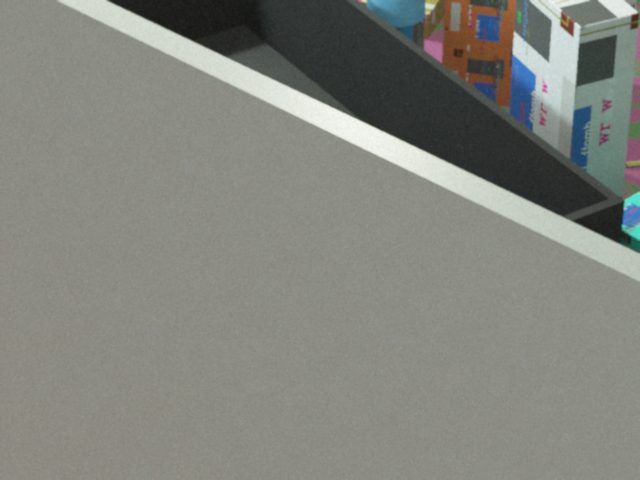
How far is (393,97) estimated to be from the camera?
2.148 meters

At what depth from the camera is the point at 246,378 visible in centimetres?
146.3

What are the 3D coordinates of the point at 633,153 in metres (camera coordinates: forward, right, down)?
(2.174, 0.293, -0.081)

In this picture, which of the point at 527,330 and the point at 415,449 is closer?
the point at 527,330

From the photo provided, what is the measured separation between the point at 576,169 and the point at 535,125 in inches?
6.65

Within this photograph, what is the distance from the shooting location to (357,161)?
4.263 ft

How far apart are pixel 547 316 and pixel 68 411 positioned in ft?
1.606

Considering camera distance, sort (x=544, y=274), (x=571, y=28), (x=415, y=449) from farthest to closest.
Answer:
(x=571, y=28), (x=415, y=449), (x=544, y=274)

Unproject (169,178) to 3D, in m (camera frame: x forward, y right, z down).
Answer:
(1.428, -0.092, -0.038)

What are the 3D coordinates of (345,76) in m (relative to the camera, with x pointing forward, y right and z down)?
(2.215, 0.024, -0.155)

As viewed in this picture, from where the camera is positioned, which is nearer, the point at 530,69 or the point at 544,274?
the point at 544,274

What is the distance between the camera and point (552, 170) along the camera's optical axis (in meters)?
1.955

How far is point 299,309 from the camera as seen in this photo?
1.395 metres

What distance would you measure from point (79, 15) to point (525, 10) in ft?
2.360

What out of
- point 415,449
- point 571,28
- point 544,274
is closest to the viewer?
point 544,274

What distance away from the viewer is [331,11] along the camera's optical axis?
2199 millimetres

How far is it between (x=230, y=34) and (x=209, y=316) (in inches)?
36.36

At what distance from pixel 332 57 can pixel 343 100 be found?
4.3 cm

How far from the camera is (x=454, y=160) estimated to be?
6.852 feet

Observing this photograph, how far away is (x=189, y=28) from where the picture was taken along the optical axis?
232.9 centimetres

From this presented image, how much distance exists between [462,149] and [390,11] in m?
0.173

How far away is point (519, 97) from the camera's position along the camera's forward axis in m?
2.108
